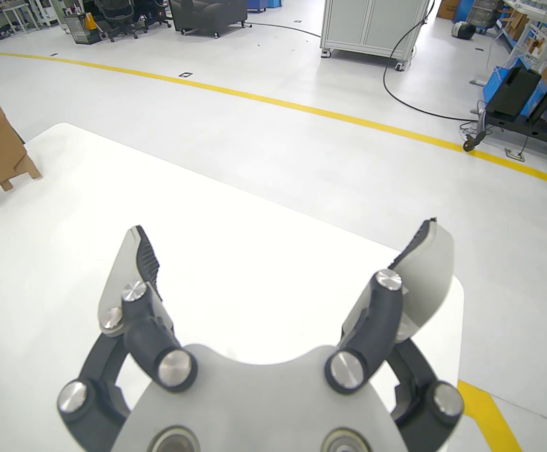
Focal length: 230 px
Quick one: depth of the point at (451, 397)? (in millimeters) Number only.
62
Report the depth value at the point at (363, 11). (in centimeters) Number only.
187.5
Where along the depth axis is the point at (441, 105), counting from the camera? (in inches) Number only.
71.5
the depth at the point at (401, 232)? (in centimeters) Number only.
109.4
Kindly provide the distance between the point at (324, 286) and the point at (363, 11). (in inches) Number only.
106.2
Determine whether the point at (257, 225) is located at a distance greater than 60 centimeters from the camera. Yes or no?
no
